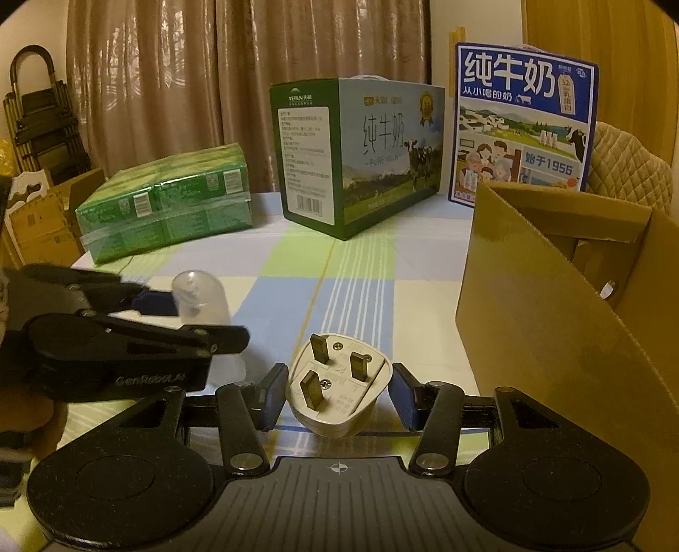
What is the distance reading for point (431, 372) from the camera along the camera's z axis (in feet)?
0.757

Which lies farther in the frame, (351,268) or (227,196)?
(227,196)

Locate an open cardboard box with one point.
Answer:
(551, 306)

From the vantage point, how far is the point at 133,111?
3.703 feet

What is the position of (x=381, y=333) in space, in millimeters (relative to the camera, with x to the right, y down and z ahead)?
(35, 34, 267)

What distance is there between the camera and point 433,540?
0.121 feet

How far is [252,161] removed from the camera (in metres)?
1.289

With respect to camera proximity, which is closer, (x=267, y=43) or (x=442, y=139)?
(x=442, y=139)

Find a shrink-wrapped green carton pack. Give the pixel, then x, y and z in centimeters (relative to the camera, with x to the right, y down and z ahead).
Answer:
[169, 204], at (-23.3, -12.4, 37.9)

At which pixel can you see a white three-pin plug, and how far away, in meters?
(337, 382), 0.132 meters

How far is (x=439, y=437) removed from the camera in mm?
66

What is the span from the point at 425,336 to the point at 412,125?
324 mm

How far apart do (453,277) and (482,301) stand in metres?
0.130

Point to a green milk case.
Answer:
(352,156)

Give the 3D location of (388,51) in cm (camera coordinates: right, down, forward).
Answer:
(20.4, -101.1, 103.0)

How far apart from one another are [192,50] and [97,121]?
69.7 centimetres

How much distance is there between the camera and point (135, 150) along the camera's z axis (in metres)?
1.256

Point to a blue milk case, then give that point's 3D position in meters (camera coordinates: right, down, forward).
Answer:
(522, 127), at (0.270, -0.247, 0.365)

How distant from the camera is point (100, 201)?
0.340m

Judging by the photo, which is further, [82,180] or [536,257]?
[82,180]

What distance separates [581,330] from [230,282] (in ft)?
1.059

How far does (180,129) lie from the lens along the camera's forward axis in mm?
1220

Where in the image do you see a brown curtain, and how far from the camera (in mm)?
(211, 76), 1058 mm
